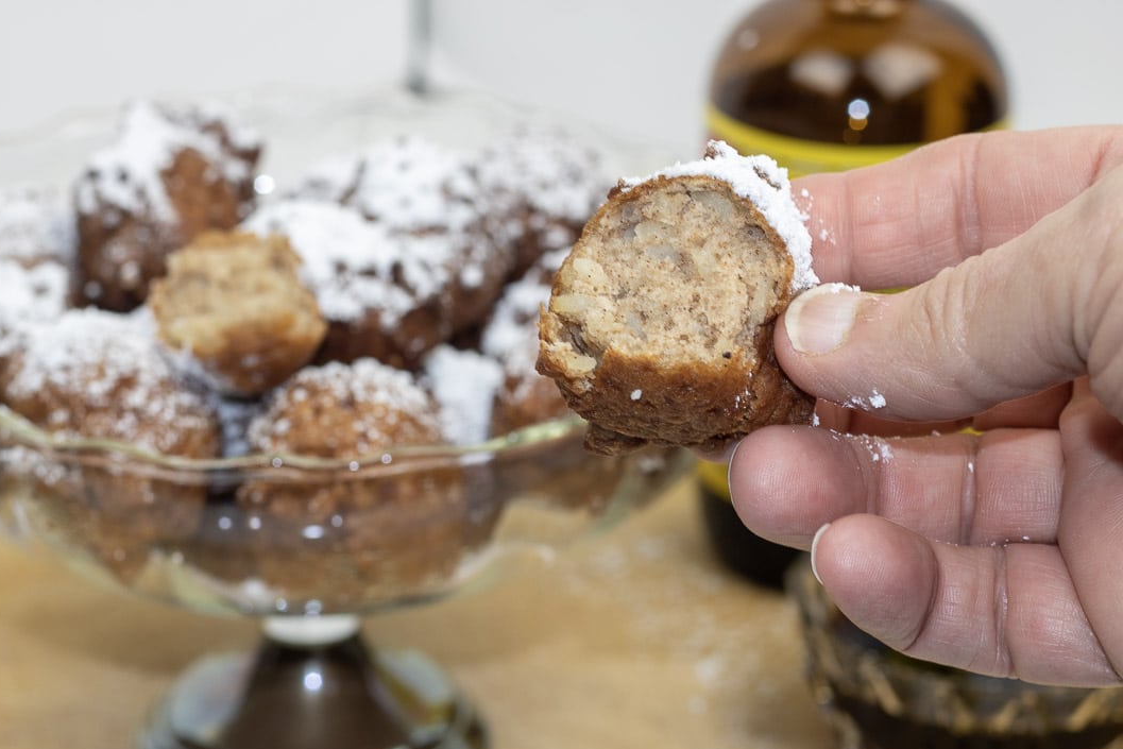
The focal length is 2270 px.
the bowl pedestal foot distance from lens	61.1 centimetres.
